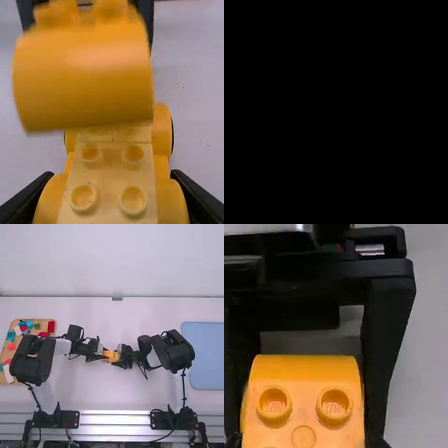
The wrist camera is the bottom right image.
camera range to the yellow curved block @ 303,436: 8 centimeters
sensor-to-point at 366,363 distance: 15 centimeters
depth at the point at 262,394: 9 centimeters
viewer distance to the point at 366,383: 15 centimeters
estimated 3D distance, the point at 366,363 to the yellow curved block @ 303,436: 7 centimeters
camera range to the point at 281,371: 9 centimeters
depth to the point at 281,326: 19 centimeters
